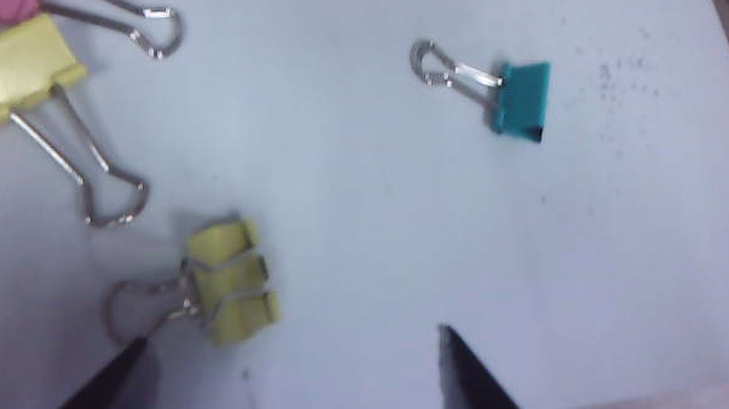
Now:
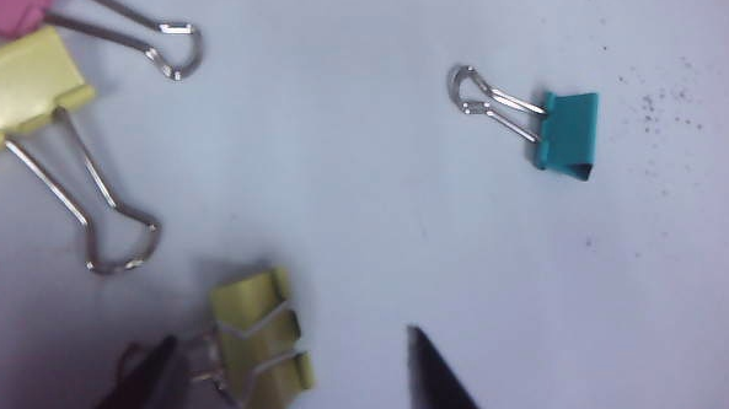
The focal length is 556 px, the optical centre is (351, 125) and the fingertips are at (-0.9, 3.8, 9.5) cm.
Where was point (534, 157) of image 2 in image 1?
[491, 123]
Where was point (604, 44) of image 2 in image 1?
[562, 18]
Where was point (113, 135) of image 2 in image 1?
[104, 108]
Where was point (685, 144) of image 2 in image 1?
[640, 109]
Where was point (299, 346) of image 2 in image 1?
[267, 286]
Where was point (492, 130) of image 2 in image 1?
[451, 99]
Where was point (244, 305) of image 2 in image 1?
[215, 247]
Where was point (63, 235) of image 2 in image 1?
[63, 194]
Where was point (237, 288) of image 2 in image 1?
[211, 234]
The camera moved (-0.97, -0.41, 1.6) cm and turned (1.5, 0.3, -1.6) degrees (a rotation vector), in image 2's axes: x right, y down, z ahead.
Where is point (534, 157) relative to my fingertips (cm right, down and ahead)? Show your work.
Match in image 1: (491, 123)
Lens distortion: small
Corrected for the turn = (491, 123) rotated by (-1.5, -0.3, 1.6) degrees = (488, 141)
Shift in x = 488 − 534 = -46 px
Pixels from centre = 488 − 351 = 137 px
Depth = (focal length × move right − pixels from centre × move ahead) ÷ shift = (556 × (-0.97) − 137 × 1.6) ÷ (-46) = (-539.32 − 219.2) ÷ (-46) = -758.52 ÷ (-46) = 16.5 cm
Right of the camera = (x − centre x) × depth ÷ focal length = (534 − 351) × 16.5 ÷ 556 = 5.4 cm
Down from the camera = (y − centre y) × depth ÷ focal length = (157 − 125) × 16.5 ÷ 556 = 0.9 cm
From the fingertips = (right, down, depth) − fingertips = (5.4, 0.9, 16.5) − (-0.9, 3.8, 9.5) = (6.3, -2.9, 7.0) cm
Between the fingers? no
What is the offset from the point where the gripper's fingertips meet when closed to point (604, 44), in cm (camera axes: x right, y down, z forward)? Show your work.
Match in image 1: (562, 18)
Lens distortion: small
Corrected for the turn = (562, 18) rotated by (-1.5, -0.3, 1.6) degrees = (560, 39)
Shift in x = 560 − 604 = -44 px
Pixels from centre = 560 − 351 = 209 px
Depth = (focal length × move right − pixels from centre × move ahead) ÷ shift = (556 × (-0.97) − 209 × 1.6) ÷ (-44) = (-539.32 − 334.4) ÷ (-44) = -873.72 ÷ (-44) = 19.9 cm
Right of the camera = (x − centre x) × depth ÷ focal length = (604 − 351) × 19.9 ÷ 556 = 9.1 cm
Down from the camera = (y − centre y) × depth ÷ focal length = (44 − 125) × 19.9 ÷ 556 = -2.9 cm
From the fingertips = (right, down, depth) − fingertips = (9.1, -2.9, 19.9) − (-0.9, 3.8, 9.5) = (10.0, -6.7, 10.4) cm
Between the fingers? no
